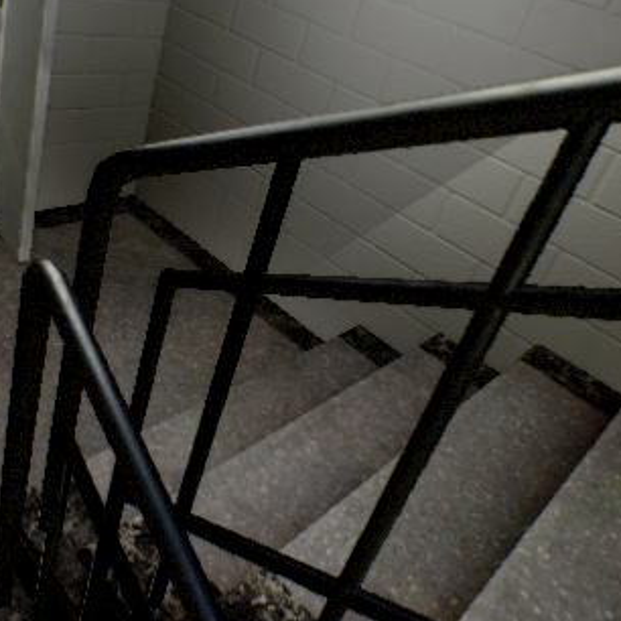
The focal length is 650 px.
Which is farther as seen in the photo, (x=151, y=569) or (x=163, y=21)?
(x=163, y=21)

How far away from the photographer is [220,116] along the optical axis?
2813 millimetres

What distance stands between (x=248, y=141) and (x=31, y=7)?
1.77 m

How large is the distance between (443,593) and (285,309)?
1700mm

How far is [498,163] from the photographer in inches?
83.7

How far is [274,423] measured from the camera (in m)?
2.05

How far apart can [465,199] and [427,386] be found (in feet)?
2.09

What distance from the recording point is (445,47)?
212cm

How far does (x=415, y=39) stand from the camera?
7.12 ft

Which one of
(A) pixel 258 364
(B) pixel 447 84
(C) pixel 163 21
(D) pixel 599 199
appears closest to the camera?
(D) pixel 599 199

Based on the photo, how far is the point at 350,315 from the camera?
2.67 meters

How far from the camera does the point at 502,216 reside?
2.17m

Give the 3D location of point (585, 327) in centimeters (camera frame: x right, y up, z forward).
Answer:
(83, -4, 212)

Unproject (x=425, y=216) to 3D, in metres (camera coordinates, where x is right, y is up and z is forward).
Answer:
(0.40, 0.35, 2.34)

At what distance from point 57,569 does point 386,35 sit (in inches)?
75.1

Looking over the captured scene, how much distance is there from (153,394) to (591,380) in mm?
1400

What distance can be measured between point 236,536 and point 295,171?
60 cm

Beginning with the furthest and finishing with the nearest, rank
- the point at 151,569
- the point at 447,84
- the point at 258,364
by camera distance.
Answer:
the point at 258,364 > the point at 447,84 > the point at 151,569

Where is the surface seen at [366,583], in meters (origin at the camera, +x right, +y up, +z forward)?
(0.09, -0.49, 1.27)

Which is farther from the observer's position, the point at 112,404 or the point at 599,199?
the point at 599,199

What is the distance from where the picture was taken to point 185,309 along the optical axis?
267cm

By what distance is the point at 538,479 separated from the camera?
1.67 m
